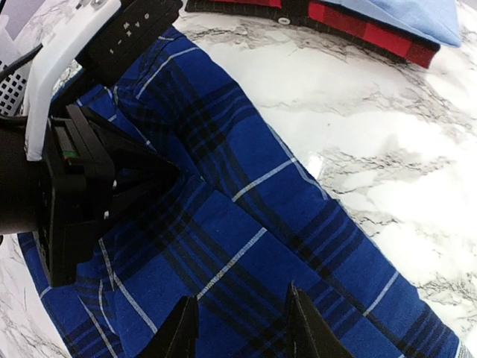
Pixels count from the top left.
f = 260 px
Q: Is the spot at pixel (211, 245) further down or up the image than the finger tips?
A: In the image, the spot at pixel (211, 245) appears further up.
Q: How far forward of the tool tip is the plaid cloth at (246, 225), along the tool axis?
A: Around 2.4 inches forward.
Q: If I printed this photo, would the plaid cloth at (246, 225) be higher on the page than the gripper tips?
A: Yes.
